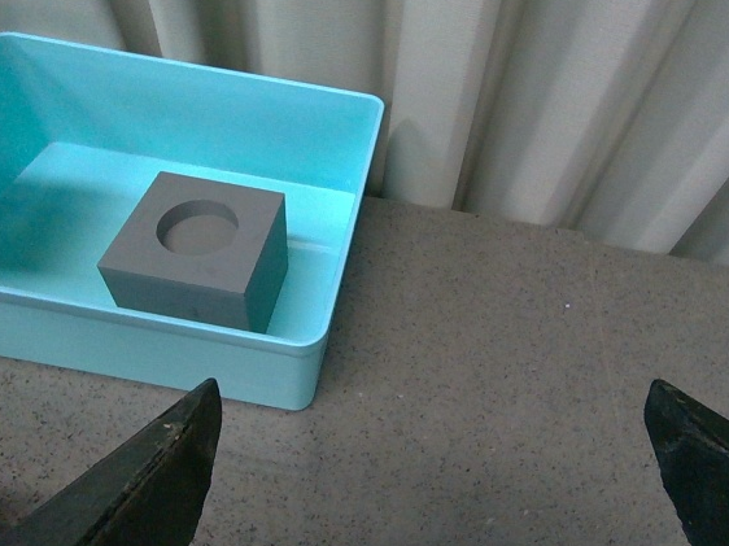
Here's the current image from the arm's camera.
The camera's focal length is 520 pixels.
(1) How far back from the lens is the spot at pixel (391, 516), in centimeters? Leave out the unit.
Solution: 30
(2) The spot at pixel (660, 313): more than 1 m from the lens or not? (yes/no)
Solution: No
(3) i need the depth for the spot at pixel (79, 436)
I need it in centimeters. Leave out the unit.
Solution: 32
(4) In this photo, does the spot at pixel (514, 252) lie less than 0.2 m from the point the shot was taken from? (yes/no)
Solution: No
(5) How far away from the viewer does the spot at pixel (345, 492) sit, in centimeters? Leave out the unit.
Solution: 31
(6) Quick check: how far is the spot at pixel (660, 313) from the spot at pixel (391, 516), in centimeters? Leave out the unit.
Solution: 29
